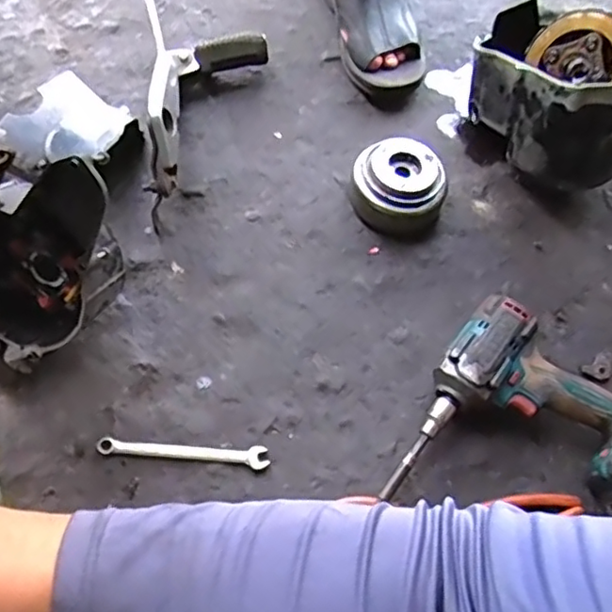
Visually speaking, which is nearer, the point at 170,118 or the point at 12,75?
the point at 170,118

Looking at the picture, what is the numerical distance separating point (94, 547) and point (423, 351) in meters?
0.435

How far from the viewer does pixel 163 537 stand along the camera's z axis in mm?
269

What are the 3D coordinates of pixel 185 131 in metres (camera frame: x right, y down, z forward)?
(-0.147, -0.213, 0.740)

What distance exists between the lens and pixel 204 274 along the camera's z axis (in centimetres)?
66.3

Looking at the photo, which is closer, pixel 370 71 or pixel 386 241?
pixel 386 241

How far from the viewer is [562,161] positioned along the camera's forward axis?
0.677 m

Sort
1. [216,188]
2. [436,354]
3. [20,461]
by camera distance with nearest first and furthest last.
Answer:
[20,461], [436,354], [216,188]

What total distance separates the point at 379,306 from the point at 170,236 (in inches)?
9.63

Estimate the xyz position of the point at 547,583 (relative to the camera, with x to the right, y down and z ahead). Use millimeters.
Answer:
(95, 109, 240)

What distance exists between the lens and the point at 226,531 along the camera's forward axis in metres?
0.276

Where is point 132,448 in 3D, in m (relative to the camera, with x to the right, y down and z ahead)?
(-0.163, 0.134, 0.564)

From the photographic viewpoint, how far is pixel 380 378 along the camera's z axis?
624mm

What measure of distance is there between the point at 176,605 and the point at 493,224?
0.576m

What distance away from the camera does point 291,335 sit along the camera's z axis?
0.634 metres

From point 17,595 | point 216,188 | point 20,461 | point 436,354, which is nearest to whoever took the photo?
point 17,595

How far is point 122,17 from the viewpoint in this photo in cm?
83.0

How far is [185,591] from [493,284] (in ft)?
1.684

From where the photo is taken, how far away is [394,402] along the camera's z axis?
2.012 ft

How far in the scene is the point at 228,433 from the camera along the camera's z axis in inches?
23.02

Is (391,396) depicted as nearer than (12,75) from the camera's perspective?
Yes

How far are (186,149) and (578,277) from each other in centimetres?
47.7

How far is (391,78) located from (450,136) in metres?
0.105
